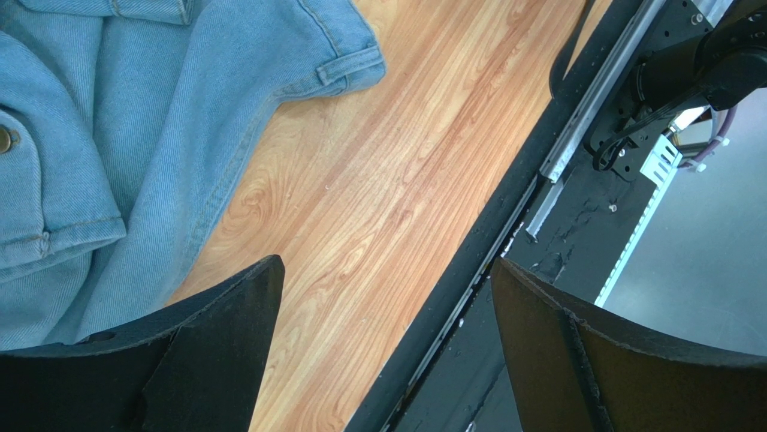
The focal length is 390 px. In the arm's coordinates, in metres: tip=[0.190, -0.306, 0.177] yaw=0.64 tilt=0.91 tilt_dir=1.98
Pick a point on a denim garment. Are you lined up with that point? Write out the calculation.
Denim garment: pixel (147, 83)
Where the gripper would land if lowered vertically: (329, 242)
Gap right in the image ≈ -0.124 m
Gap up in the image ≈ 0.107 m
Image right, in the arm's axes = (cos(yaw), sin(yaw)) = (cos(0.64), sin(0.64)) = (0.802, 0.597)
Image up, in the arm's axes = (-sin(yaw), cos(yaw)) = (-0.597, 0.802)
Move = gap right × image right + gap up × image up = -0.124 × (0.802, 0.597) + 0.107 × (-0.597, 0.802) = (-0.163, 0.012) m
New position = tip + move = (0.190, -0.306) + (-0.163, 0.012) = (0.027, -0.294) m
Length of the move = √((-0.163)² + 0.012²) = 0.163 m
Lined up (within 0.02 m)? 0.163 ≥ 0.02, so no
